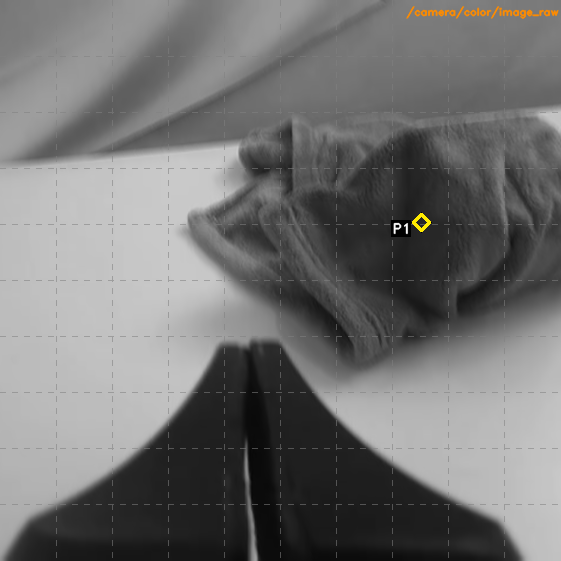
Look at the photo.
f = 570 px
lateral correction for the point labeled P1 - Right
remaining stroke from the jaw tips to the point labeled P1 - 24 cm
